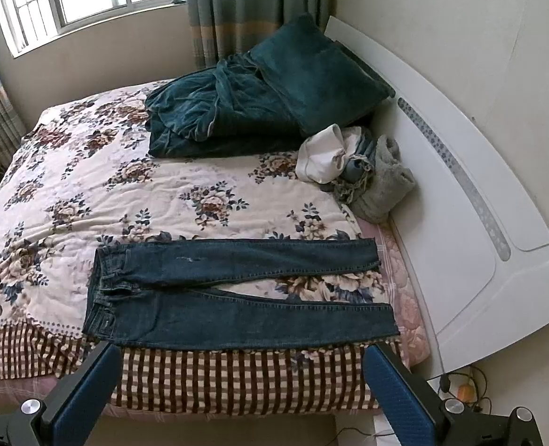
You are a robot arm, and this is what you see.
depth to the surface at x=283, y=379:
675 millimeters
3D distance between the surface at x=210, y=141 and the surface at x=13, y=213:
999 millimeters
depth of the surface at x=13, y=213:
952 millimeters
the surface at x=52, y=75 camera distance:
1557 millimeters
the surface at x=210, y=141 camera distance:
1159 millimeters
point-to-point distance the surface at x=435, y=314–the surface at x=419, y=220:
327 millimeters
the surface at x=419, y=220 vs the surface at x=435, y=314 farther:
the surface at x=419, y=220
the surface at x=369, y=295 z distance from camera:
863 millimeters
